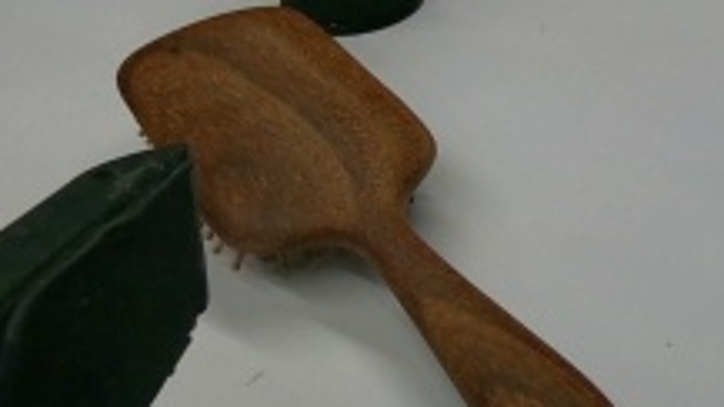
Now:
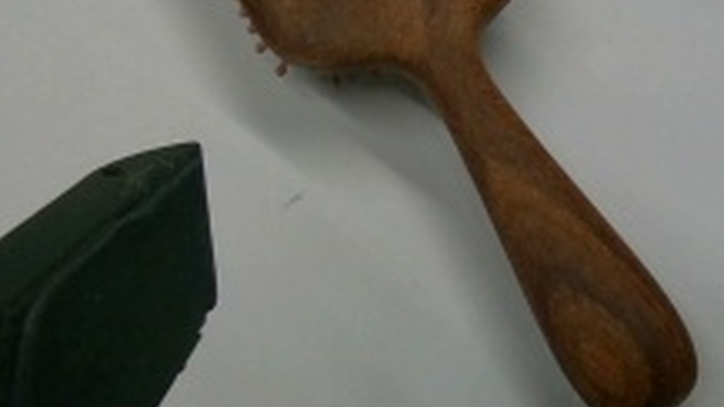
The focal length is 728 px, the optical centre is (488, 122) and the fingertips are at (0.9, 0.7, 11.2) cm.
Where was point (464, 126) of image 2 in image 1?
[398, 274]
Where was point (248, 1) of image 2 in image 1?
[204, 208]
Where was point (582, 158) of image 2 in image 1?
[510, 295]
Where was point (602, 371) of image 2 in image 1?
out of view
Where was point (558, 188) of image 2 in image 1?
[485, 310]
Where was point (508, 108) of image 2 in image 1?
[434, 255]
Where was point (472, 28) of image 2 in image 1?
[395, 196]
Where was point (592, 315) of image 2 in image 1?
out of view
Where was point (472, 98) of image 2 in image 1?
[402, 250]
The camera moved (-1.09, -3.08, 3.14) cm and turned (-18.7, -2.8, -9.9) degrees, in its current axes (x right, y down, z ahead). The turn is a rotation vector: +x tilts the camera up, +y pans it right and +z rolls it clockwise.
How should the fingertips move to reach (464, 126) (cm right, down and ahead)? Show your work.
Match in image 1: (398, 274)
Lens distortion: small
With the camera's turn undone = (398, 274) rotated by (18.7, 2.8, 9.9) degrees = (431, 20)
Disparity in y = 20 - 126 = -106 px
Pixels from centre = 20 - 122 = -102 px
Depth = (focal length * move down - pixels from centre * move ahead) / disparity = (728 * (-3.08) - (-102) * 3.14) / (-106) = (-2242.24 - (-320.28)) / (-106) = -1921.96 / (-106) = 18.1 cm
Right of the camera = (x - centre x) * depth / focal length = (464 - 488) * 18.1 / 728 = -0.6 cm
Down from the camera = (y - centre y) * depth / focal length = (126 - 122) * 18.1 / 728 = 0.1 cm
From the fingertips = (right, down, depth) - fingertips = (-0.6, 0.1, 18.1) - (0.9, 0.7, 11.2) = (-1.5, -0.6, 6.9) cm
Between the fingers? no
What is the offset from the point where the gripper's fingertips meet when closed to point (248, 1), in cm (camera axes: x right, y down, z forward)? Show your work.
Match in image 1: (204, 208)
Lens distortion: small
With the camera's turn undone = (204, 208) rotated by (18.7, 2.8, 9.9) degrees = (248, -79)
Disparity in y = -79 - 1 = -80 px
Pixels from centre = -79 - 122 = -201 px
Depth = (focal length * move down - pixels from centre * move ahead) / disparity = (728 * (-3.08) - (-201) * 3.14) / (-80) = (-2242.24 - (-631.14)) / (-80) = -1611.1 / (-80) = 20.1 cm
Right of the camera = (x - centre x) * depth / focal length = (248 - 488) * 20.1 / 728 = -6.6 cm
Down from the camera = (y - centre y) * depth / focal length = (1 - 122) * 20.1 / 728 = -3.3 cm
From the fingertips = (right, down, depth) - fingertips = (-6.6, -3.3, 20.1) - (0.9, 0.7, 11.2) = (-7.5, -4.0, 8.9) cm
Between the fingers? no
